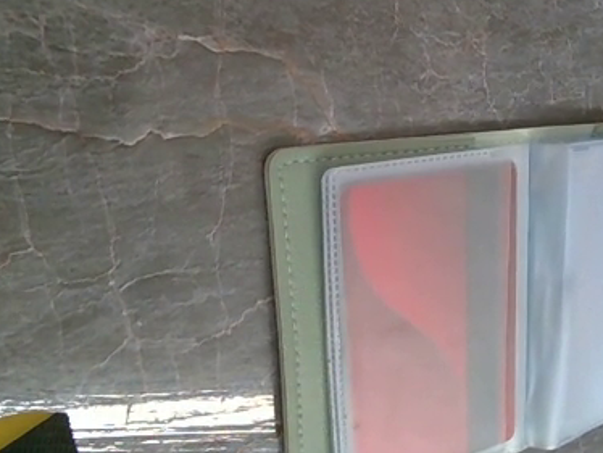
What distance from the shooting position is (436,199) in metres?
0.17

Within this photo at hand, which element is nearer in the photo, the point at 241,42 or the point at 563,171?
the point at 241,42

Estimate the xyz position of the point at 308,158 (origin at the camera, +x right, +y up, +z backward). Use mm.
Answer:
(2, 17, -157)

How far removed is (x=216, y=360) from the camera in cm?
16.2

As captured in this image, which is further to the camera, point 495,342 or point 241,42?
point 495,342

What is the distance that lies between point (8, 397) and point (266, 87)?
0.09 m

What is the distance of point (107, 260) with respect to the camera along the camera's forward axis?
0.15 m

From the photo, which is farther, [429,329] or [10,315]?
[429,329]

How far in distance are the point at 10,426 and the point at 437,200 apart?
0.11 m

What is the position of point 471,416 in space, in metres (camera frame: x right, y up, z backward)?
(0.050, -0.056, -0.183)

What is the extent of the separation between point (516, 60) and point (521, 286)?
0.214ft

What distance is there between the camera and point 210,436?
6.53 inches

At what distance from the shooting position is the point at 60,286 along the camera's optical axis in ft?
0.48

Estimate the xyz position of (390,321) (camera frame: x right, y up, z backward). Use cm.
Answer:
(2.4, -2.5, -16.9)

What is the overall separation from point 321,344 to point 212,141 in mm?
61

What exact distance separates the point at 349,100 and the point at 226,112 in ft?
0.10

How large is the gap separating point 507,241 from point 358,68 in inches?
2.51

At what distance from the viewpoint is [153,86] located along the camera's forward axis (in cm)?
14.3

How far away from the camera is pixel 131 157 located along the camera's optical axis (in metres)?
0.14

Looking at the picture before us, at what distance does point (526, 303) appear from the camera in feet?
0.60

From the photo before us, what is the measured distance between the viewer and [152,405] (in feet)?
0.52
